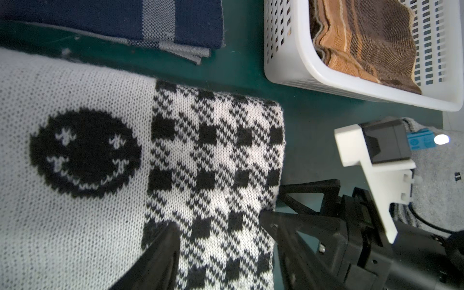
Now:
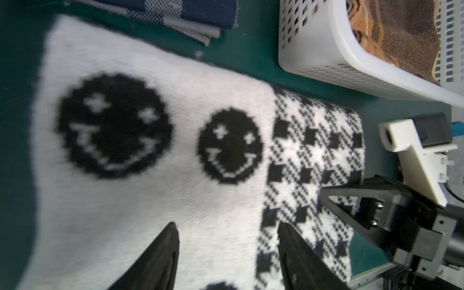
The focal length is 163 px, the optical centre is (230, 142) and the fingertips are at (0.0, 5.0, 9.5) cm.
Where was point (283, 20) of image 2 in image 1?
[267, 38]
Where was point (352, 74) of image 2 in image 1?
[324, 86]
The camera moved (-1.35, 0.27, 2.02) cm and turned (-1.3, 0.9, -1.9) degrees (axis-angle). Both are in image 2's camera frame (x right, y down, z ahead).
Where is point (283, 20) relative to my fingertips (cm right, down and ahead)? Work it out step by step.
Same point in image 1: (267, 38)
Lens distortion: small
With the camera's turn undone = (267, 38) rotated by (1.3, -0.9, 1.9) degrees = (268, 34)
Disparity in x = 268 - 283 = -15 px
Pixels from centre = 268 - 230 = 38 px
Depth = (focal length * move right - pixels from centre * move ahead) / disparity = (163 * (-1.35) - 38 * 2.02) / (-15) = (-220.05 - 76.76) / (-15) = -296.81 / (-15) = 19.8 cm
Right of the camera: about 6.5 cm
Down from the camera: about -13.9 cm
From the fingertips = (right, down, depth) - fingertips = (6.5, -13.9, 19.8) - (0.0, 5.0, 9.5) = (6.5, -18.9, 10.3) cm
Between the fingers? no
